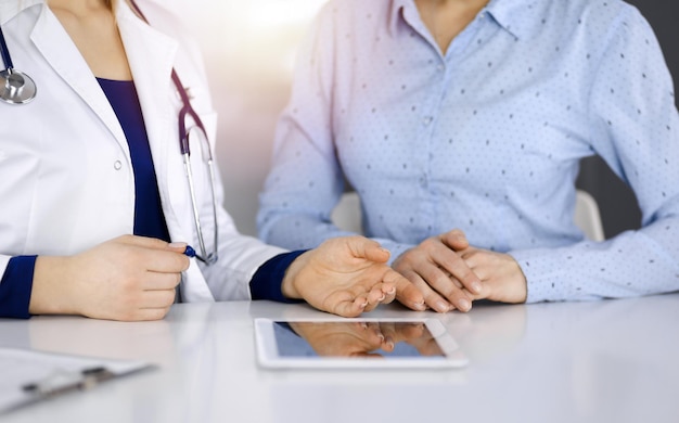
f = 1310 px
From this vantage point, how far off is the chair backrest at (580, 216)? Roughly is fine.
It's 227 cm away.
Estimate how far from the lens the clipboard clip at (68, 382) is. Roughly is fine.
Roughly 117 cm from the viewpoint.
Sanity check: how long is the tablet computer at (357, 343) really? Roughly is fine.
Maybe 21 cm.
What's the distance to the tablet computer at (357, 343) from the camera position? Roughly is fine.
It's roughly 138 cm from the lens.
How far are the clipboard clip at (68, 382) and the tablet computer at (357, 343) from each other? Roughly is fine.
It's about 33 cm.
